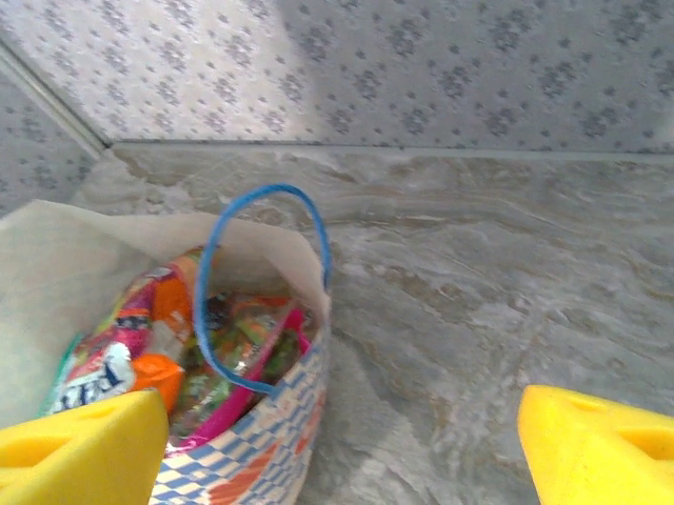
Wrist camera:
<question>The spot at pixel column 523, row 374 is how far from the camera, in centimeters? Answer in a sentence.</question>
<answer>The range from the camera to the spot at pixel column 523, row 374 is 41.8 cm.</answer>
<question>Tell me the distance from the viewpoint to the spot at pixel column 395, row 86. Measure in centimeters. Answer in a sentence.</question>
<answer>From the viewpoint of this photo, the spot at pixel column 395, row 86 is 54.7 cm away.</answer>
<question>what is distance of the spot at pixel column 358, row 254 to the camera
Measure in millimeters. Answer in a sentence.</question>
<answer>In camera coordinates, the spot at pixel column 358, row 254 has a depth of 542 mm.</answer>
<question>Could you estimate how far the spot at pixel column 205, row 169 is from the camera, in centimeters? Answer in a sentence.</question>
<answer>The camera is separated from the spot at pixel column 205, row 169 by 70.7 cm.</answer>
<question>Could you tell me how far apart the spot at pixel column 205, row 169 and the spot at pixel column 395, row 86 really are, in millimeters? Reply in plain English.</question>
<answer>Straight-line distance, the spot at pixel column 205, row 169 to the spot at pixel column 395, row 86: 353 mm.</answer>
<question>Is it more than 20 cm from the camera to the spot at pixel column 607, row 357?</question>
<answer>yes</answer>
